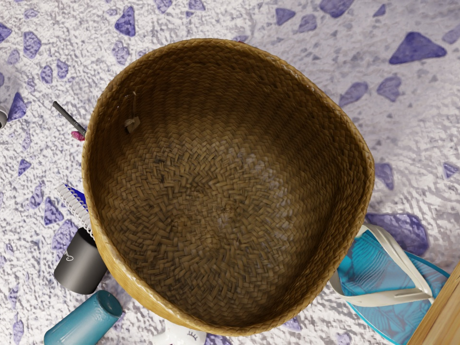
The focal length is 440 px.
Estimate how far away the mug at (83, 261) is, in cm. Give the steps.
Opposite edges: (92, 237), (63, 286)
Physical span ≈ 10.0 cm
Apparent span = √((92 - 63)² + (286 - 237)²) = 57 px
Depth = focal length · physical span / apparent span = 440 · 10.0 / 57 = 77.2 cm
